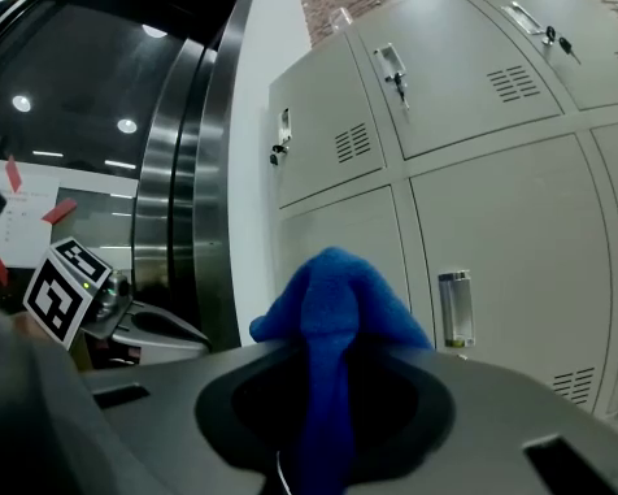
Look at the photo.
**Question:** The spot at (429,70) is how far from the camera?
**Answer:** In this image, the depth of the spot at (429,70) is roughly 22.3 cm.

**Question:** Tell me if the spot at (465,129) is farther away than the blue cloth seen at (329,296).
**Answer:** Yes

**Question:** Need the farther of the spot at (461,261) and the spot at (407,151) from the camera.
**Answer:** For the spot at (461,261) versus the spot at (407,151), the deeper object is the spot at (407,151).

**Question:** Along the viewing direction, how far away is the spot at (253,234)?
**Answer:** The spot at (253,234) appears at a camera distance of 47.3 cm.

**Question:** Where along the depth axis is the spot at (400,152), counting from the camera?
**Answer:** The depth of the spot at (400,152) is 26.8 cm.

**Question:** Say the depth of the spot at (338,163).
**Answer:** The camera is separated from the spot at (338,163) by 34.7 cm.

